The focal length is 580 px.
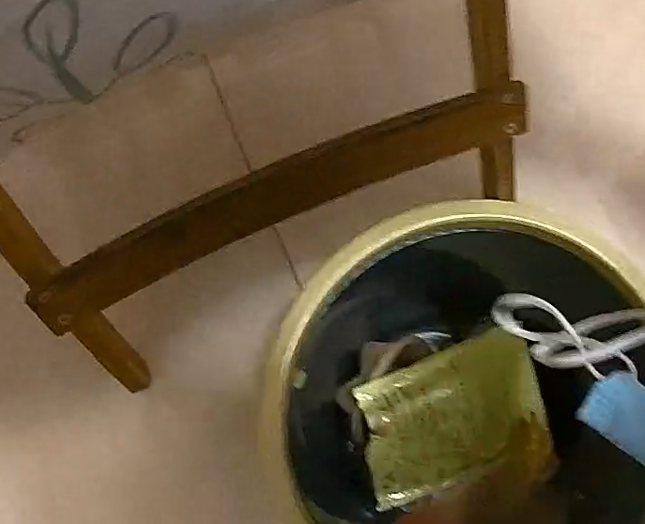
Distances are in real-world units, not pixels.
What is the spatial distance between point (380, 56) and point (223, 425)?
1.412ft

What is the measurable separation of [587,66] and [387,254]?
0.46 metres

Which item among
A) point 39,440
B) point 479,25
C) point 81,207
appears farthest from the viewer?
point 81,207

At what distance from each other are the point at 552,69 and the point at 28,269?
0.57 metres

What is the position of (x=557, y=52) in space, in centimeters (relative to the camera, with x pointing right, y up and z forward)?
(26.0, 26.2, 61.9)

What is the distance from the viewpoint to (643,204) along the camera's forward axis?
22.06 inches

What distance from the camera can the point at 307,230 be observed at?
1.892ft

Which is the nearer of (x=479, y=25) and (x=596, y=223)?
(x=479, y=25)

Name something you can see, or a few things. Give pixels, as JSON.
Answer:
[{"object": "green-gold foil wrapper", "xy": [458, 420]}]

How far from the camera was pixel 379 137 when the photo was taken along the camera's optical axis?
415mm

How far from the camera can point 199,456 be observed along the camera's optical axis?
0.52 m

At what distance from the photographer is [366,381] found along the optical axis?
1.485 ft

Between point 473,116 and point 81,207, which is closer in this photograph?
point 473,116

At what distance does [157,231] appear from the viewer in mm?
412

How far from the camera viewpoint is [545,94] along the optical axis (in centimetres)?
60.2

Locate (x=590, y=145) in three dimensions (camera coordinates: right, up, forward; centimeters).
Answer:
(28.3, 14.0, 58.2)

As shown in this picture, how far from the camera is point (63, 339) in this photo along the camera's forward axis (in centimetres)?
56.7

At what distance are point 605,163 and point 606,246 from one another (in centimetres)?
33.6
